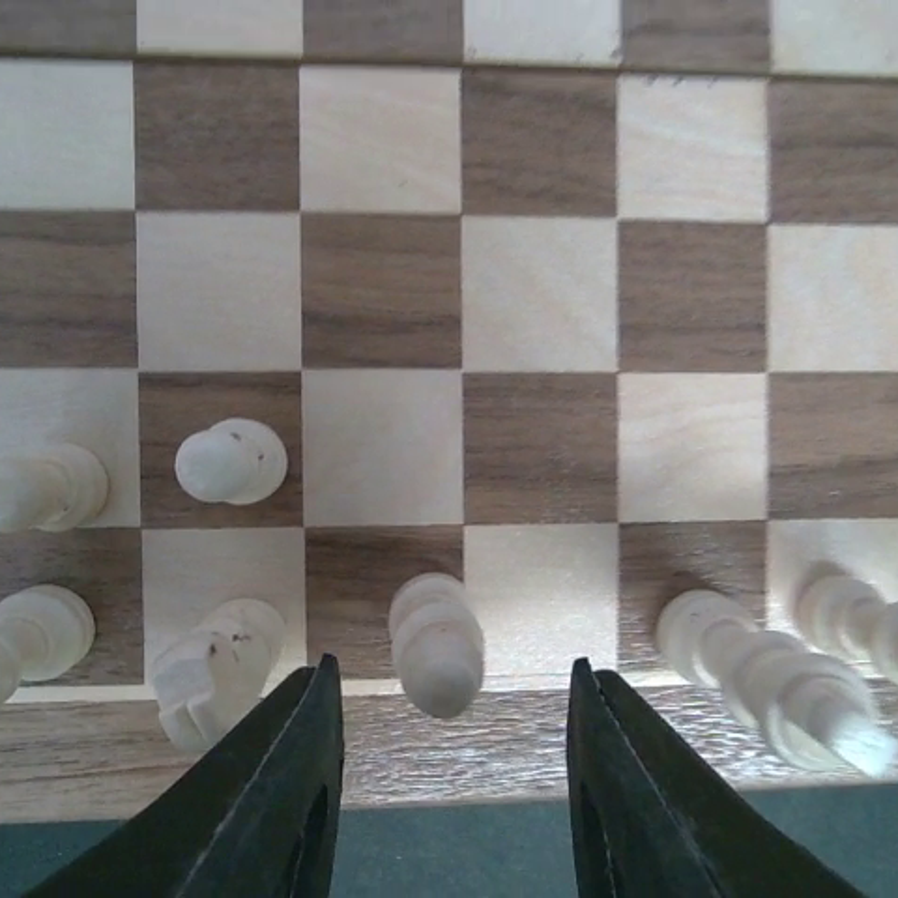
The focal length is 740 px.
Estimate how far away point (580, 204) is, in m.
0.14
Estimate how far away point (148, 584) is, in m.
0.14
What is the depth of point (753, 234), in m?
0.14
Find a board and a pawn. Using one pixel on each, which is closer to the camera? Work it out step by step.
Board: pixel (593, 337), depth: about 14.3 cm
Pawn: pixel (36, 635), depth: about 12.3 cm
Comparison: 12.3 < 14.3
Closer to the camera: pawn
